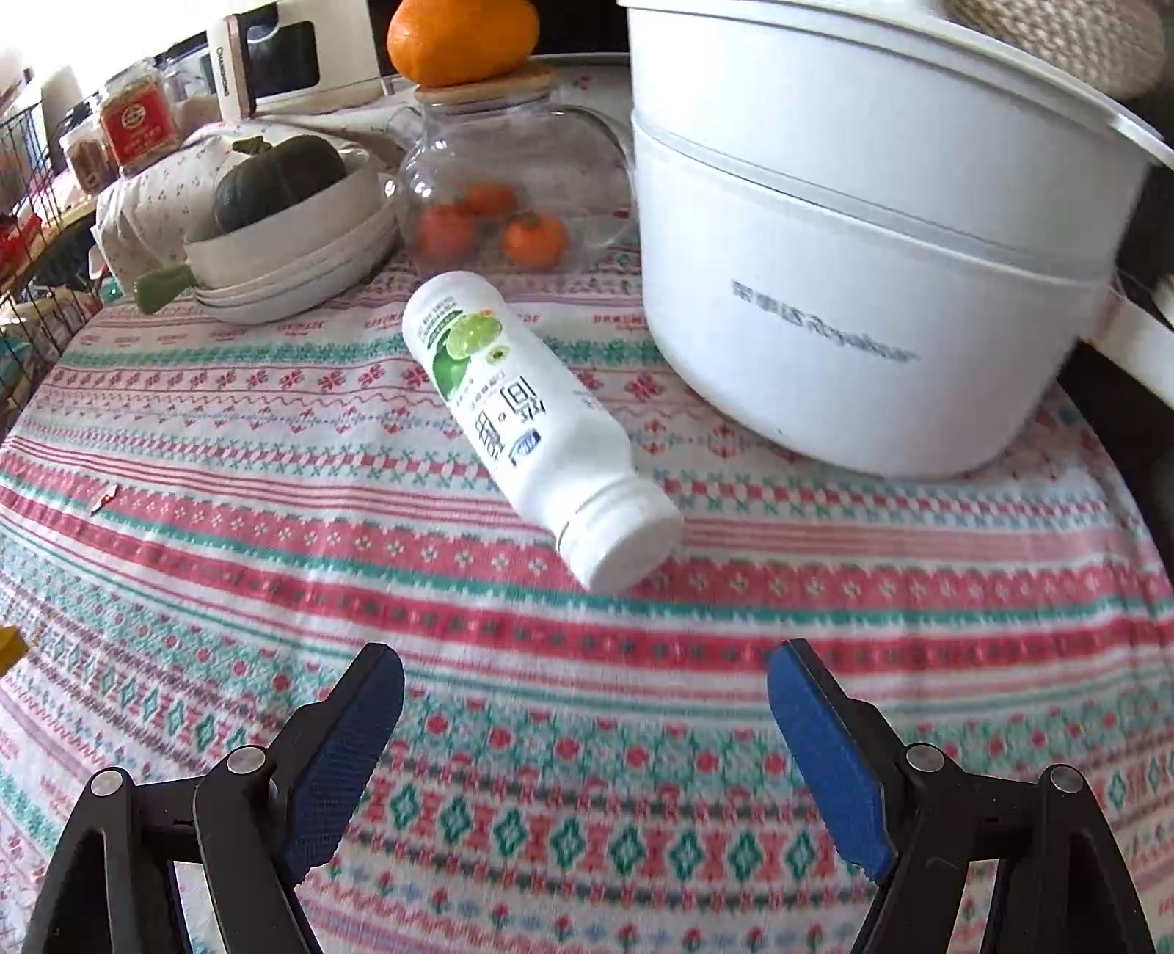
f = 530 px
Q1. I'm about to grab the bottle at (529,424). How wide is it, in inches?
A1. About 1.8 in across.

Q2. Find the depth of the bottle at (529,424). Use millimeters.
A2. 172 mm, roughly.

